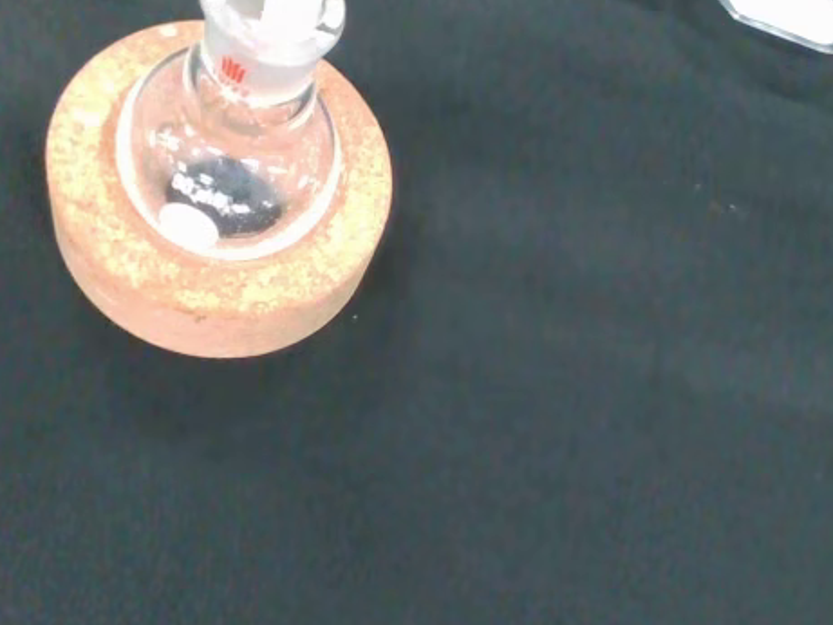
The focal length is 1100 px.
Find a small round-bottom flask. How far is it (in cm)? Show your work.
Pixel: (226, 138)
Edge pixels: (166, 58), (340, 162)
Size in pixels = √((340 - 166)² + (162 - 58)²) = 203 px
Physical size ≈ 4.4 cm
Distance = focal length × physical size / size in pixels = 1100 × 4.4 / 203 = 23.8 cm
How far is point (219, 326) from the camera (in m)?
0.254
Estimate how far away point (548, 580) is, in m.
0.281
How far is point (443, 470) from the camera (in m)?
0.282
